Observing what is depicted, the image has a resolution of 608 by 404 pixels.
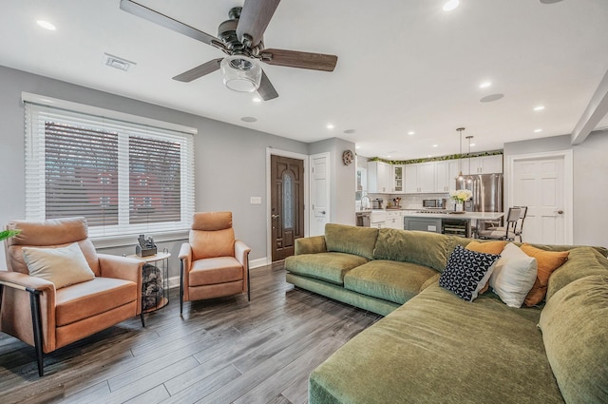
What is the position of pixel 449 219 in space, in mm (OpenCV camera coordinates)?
(2388, 280, 4043)

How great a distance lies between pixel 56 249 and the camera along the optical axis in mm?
2191

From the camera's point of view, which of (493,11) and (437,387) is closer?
(437,387)

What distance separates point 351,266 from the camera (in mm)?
2850

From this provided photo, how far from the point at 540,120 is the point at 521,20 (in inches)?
122

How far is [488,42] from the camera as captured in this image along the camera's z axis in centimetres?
200

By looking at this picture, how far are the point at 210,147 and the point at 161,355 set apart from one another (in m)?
2.87

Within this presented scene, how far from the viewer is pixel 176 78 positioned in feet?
6.81

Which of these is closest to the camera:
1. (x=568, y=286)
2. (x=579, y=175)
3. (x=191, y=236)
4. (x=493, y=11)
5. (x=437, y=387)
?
(x=437, y=387)

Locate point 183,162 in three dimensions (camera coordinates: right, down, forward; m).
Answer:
(-1.76, -0.59, 3.62)

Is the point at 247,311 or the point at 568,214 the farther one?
the point at 568,214

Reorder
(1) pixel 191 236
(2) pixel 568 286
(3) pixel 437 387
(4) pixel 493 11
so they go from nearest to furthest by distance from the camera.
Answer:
(3) pixel 437 387
(2) pixel 568 286
(4) pixel 493 11
(1) pixel 191 236

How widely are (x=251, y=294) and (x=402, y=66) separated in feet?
10.0

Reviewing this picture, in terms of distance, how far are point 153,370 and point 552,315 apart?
2.45 metres

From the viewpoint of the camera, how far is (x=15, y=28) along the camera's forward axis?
1854 mm

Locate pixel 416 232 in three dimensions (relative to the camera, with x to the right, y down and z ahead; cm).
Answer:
(130, 35, 285)

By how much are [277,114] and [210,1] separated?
2.11 meters

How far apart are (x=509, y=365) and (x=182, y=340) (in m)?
2.25

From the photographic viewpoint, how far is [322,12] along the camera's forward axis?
170cm

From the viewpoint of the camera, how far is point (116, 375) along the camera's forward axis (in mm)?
1691

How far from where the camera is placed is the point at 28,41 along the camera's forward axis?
6.61ft

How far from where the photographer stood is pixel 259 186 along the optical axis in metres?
4.55

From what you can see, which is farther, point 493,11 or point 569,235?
point 569,235
